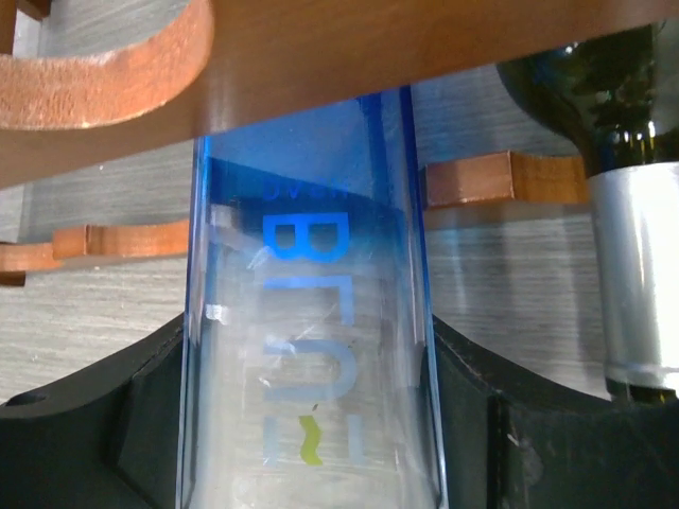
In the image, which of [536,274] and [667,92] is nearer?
[667,92]

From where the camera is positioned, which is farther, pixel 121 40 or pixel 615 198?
pixel 121 40

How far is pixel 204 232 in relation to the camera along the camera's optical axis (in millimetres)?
108

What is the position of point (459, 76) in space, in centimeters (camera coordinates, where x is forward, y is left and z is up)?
(19.7, -5.1, 7.5)

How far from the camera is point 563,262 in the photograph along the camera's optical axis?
0.557 feet

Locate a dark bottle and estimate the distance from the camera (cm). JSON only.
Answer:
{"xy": [664, 244], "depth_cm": 11.9}

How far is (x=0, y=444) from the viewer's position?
0.154ft

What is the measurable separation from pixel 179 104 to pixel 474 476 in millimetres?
89

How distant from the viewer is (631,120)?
12.0 cm

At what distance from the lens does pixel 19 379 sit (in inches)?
11.21

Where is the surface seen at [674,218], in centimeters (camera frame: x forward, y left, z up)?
(11.9, -8.4, 0.9)

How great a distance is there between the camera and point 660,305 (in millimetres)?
119

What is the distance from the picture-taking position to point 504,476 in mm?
73

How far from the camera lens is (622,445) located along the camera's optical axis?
1.89 inches

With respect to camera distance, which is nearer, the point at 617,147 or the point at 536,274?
the point at 617,147

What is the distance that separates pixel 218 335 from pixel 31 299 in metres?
0.26

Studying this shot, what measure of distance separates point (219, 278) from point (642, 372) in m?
0.11

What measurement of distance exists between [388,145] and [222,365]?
0.07m
